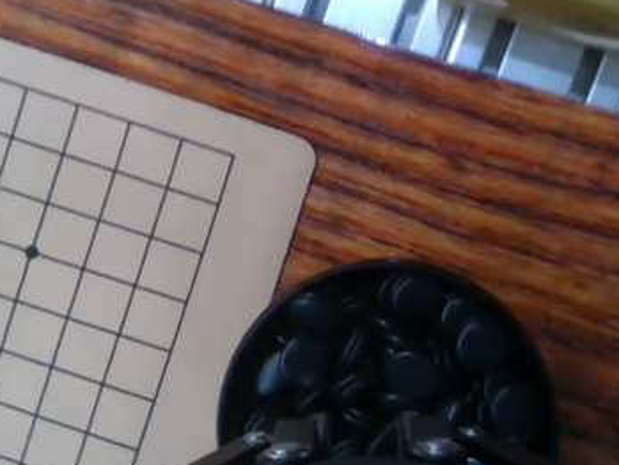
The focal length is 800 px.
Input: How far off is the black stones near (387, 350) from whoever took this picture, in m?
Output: 0.307 meters
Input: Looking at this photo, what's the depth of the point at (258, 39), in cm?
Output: 34.8 centimeters
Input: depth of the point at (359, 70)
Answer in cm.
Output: 34.4 centimeters
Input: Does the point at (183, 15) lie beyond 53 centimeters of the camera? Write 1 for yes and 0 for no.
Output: 0
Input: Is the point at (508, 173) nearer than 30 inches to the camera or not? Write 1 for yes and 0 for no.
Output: 1
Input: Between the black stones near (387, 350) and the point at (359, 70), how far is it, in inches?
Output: 4.8 inches
